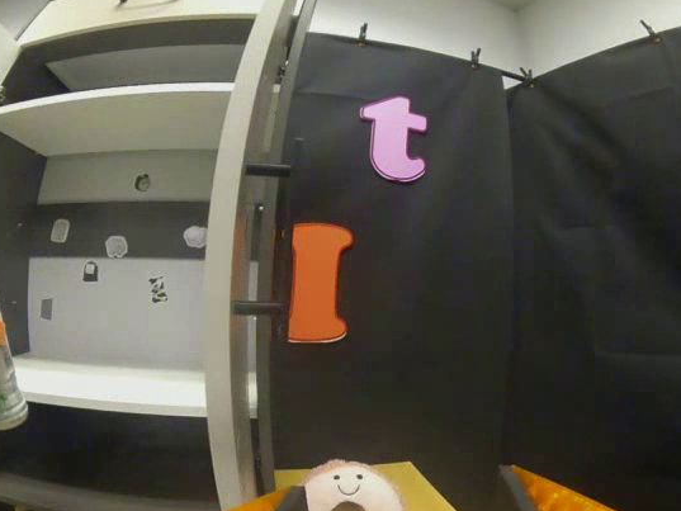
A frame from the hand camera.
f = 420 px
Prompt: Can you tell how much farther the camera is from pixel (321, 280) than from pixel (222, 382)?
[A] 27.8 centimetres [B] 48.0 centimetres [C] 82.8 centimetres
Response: [C] 82.8 centimetres

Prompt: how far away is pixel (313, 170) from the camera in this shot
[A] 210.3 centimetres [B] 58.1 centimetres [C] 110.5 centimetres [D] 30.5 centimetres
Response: [C] 110.5 centimetres

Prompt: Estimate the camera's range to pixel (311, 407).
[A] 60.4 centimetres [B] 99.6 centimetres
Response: [B] 99.6 centimetres

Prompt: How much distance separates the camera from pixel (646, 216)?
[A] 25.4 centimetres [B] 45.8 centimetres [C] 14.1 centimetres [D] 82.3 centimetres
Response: [D] 82.3 centimetres

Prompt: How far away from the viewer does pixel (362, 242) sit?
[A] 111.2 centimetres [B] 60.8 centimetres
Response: [A] 111.2 centimetres

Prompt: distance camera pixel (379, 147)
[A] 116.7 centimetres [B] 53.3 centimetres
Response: [A] 116.7 centimetres

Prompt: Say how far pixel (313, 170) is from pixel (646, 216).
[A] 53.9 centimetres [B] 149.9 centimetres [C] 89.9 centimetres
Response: [C] 89.9 centimetres

